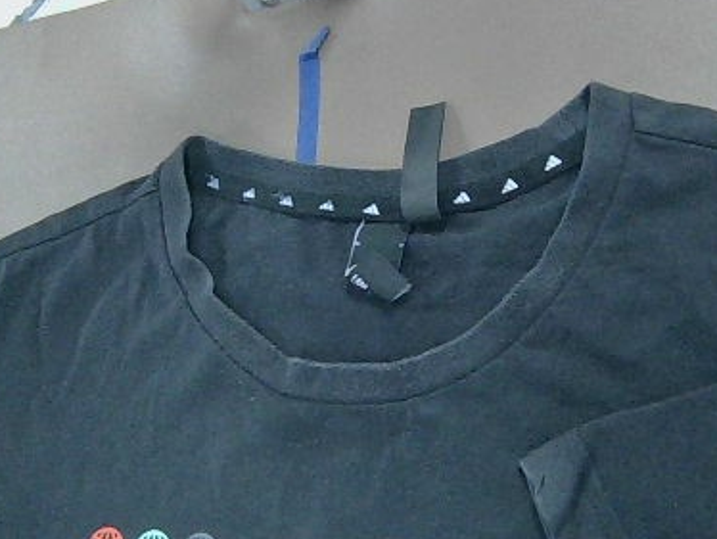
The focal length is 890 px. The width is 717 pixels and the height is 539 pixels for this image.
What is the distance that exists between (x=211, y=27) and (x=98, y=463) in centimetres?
21.3

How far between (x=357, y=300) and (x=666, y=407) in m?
0.13

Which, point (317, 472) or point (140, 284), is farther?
point (140, 284)

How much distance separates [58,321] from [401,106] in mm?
186

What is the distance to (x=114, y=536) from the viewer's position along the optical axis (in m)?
0.37

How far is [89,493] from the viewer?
0.38 m

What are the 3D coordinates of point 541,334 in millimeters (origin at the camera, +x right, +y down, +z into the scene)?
(68, 24, 326)

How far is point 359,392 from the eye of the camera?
1.131ft

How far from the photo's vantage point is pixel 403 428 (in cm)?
33.5

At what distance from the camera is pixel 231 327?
0.37 m

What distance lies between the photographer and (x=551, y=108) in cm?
35.9

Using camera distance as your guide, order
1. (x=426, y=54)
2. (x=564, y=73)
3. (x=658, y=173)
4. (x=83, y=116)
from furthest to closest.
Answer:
(x=83, y=116) → (x=426, y=54) → (x=564, y=73) → (x=658, y=173)

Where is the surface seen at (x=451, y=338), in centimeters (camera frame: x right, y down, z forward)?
(3.6, 2.7, 34.1)

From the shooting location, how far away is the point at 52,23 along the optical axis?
485mm

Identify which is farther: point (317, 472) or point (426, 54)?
point (426, 54)

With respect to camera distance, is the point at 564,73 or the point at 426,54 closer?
the point at 564,73

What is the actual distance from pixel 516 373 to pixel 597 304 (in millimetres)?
39

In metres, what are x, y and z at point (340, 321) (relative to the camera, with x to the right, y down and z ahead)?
(-0.007, 0.021, 0.360)

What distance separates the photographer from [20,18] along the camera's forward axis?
2.080 ft

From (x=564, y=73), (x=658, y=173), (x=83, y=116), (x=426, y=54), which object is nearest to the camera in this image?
(x=658, y=173)

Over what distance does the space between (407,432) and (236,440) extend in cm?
7.4

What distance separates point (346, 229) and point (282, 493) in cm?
11.2

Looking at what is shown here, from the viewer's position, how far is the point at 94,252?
41.9 cm
